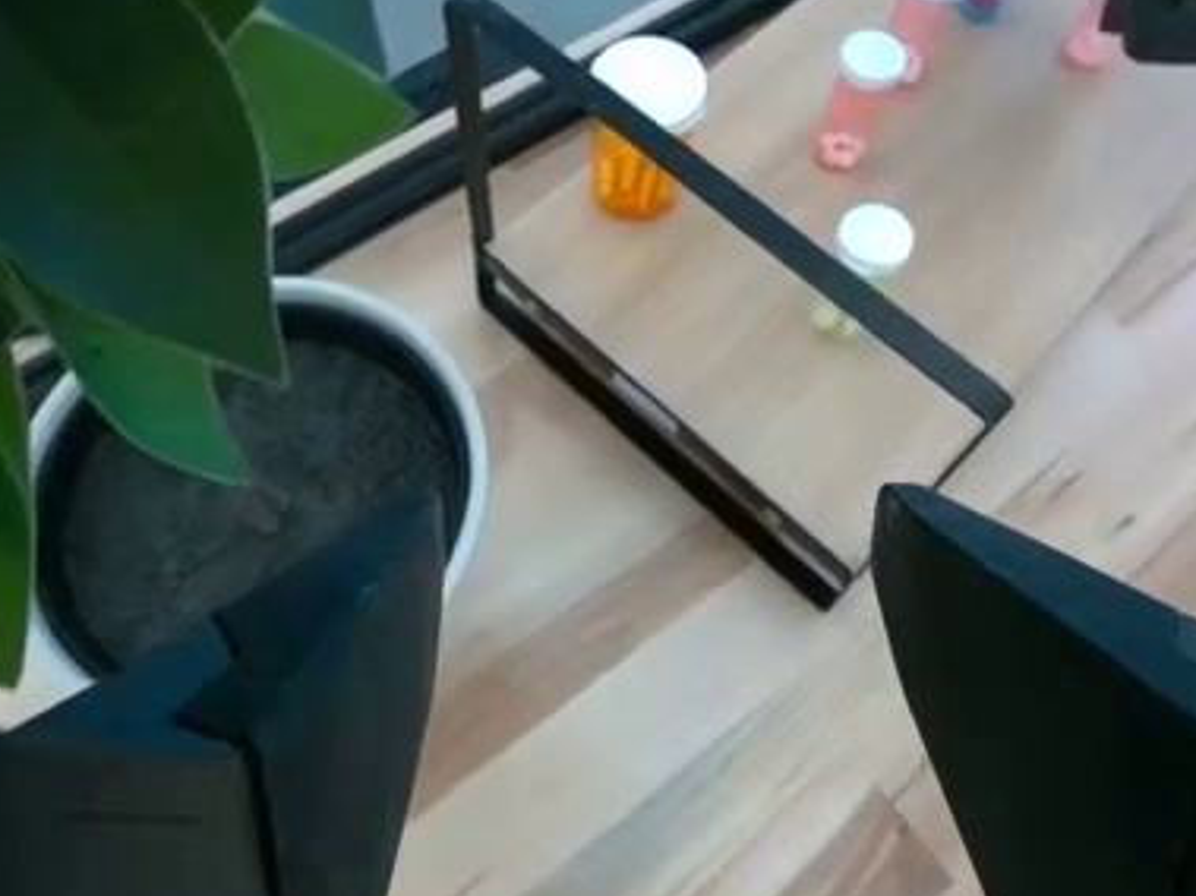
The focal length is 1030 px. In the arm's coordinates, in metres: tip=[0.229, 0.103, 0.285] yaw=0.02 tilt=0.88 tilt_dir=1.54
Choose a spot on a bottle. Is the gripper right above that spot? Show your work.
Bottle: at (875, 52)
Going straight down, the gripper lands at: (549, 826)
Error right in the image ≈ 0.124 m
Error up in the image ≈ 0.270 m
Image right, in the arm's axes = (cos(yaw), sin(yaw)) = (cos(0.02), sin(0.02)) = (1.000, 0.020)
Image up, in the arm's axes = (-sin(yaw), cos(yaw)) = (-0.020, 1.000)
Move = error right × image right + error up × image up = 0.124 × (1.000, 0.020) + 0.270 × (-0.020, 1.000) = (0.119, 0.272) m
New position = tip + move = (0.229, 0.103) + (0.119, 0.272) = (0.348, 0.375) m
Distance to move = √(0.119² + 0.272²) = 0.297 m
Lined up (within 0.02 m)? 0.297 ≥ 0.02, so no
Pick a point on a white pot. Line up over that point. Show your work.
White pot: at (298, 294)
Going straight down, the gripper lands at: (549, 826)
Error right in the image ≈ -0.082 m
Error up in the image ≈ 0.136 m
Image right, in the arm's axes = (cos(yaw), sin(yaw)) = (cos(0.02), sin(0.02)) = (1.000, 0.020)
Image up, in the arm's axes = (-sin(yaw), cos(yaw)) = (-0.020, 1.000)
Move = error right × image right + error up × image up = -0.082 × (1.000, 0.020) + 0.136 × (-0.020, 1.000) = (-0.085, 0.134) m
New position = tip + move = (0.229, 0.103) + (-0.085, 0.134) = (0.144, 0.237) m
Distance to move = √((-0.085)² + 0.134²) = 0.159 m
Lined up before the move (within 0.02 m)? 0.159 ≥ 0.02, so no
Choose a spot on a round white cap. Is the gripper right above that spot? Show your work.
Round white cap: at (651, 67)
Going straight down, the gripper lands at: (549, 826)
Error right in the image ≈ 0.034 m
Error up in the image ≈ 0.254 m
Image right, in the arm's axes = (cos(yaw), sin(yaw)) = (cos(0.02), sin(0.02)) = (1.000, 0.020)
Image up, in the arm's axes = (-sin(yaw), cos(yaw)) = (-0.020, 1.000)
Move = error right × image right + error up × image up = 0.034 × (1.000, 0.020) + 0.254 × (-0.020, 1.000) = (0.029, 0.255) m
New position = tip + move = (0.229, 0.103) + (0.029, 0.255) = (0.258, 0.358) m
Distance to move = √(0.029² + 0.255²) = 0.257 m
Lined up (within 0.02 m)? 0.257 ≥ 0.02, so no
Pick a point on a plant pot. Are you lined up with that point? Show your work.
Plant pot: at (159, 541)
Going straight down, the gripper lands at: (549, 826)
Error right in the image ≈ -0.118 m
Error up in the image ≈ 0.064 m
Image right, in the arm's axes = (cos(yaw), sin(yaw)) = (cos(0.02), sin(0.02)) = (1.000, 0.020)
Image up, in the arm's axes = (-sin(yaw), cos(yaw)) = (-0.020, 1.000)
Move = error right × image right + error up × image up = -0.118 × (1.000, 0.020) + 0.064 × (-0.020, 1.000) = (-0.119, 0.062) m
New position = tip + move = (0.229, 0.103) + (-0.119, 0.062) = (0.110, 0.165) m
Distance to move = √((-0.119)² + 0.062²) = 0.134 m
Lined up (within 0.02 m)? 0.134 ≥ 0.02, so no
